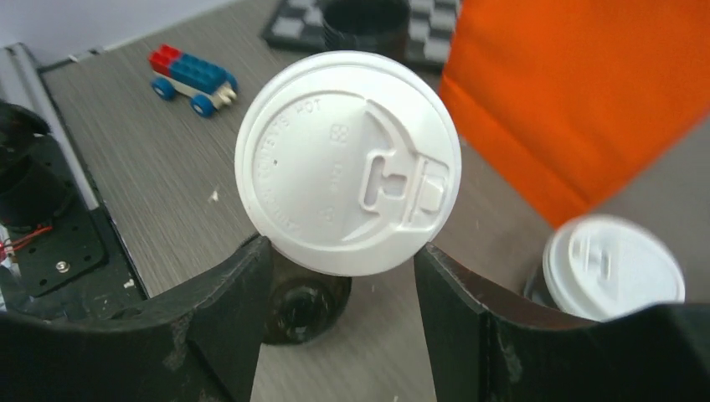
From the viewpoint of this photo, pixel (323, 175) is 0.127 meters away.
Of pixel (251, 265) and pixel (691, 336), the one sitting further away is pixel (251, 265).
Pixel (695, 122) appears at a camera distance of 0.231 meters.
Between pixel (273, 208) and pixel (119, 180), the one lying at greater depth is pixel (119, 180).
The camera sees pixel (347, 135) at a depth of 0.123 meters.
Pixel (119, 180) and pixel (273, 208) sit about 0.358 meters from each other.
